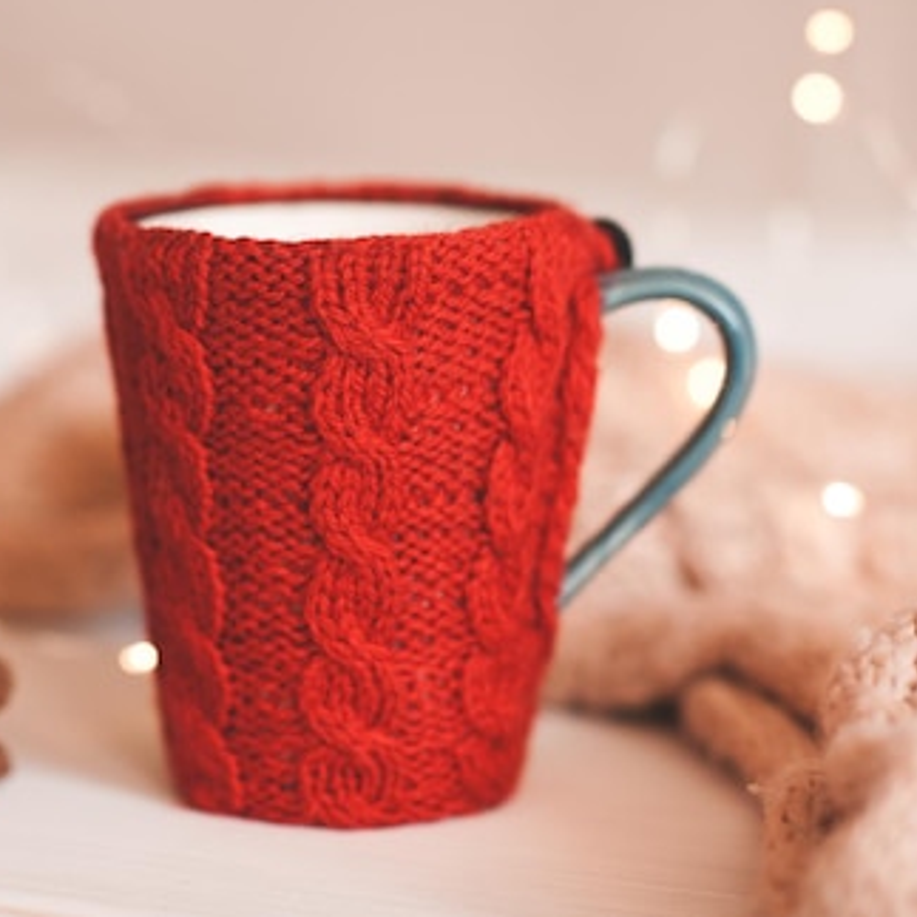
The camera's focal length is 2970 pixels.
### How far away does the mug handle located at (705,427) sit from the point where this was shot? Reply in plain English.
About 53.8 centimetres.

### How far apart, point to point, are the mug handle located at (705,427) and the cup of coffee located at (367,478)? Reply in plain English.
I'd say 7.0 centimetres.

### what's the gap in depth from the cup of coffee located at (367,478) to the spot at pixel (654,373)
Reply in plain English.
By about 14.7 centimetres.

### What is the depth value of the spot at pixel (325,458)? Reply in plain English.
Maybe 50.8 centimetres.

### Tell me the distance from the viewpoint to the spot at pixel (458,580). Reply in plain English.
It's roughly 51.8 centimetres from the lens.

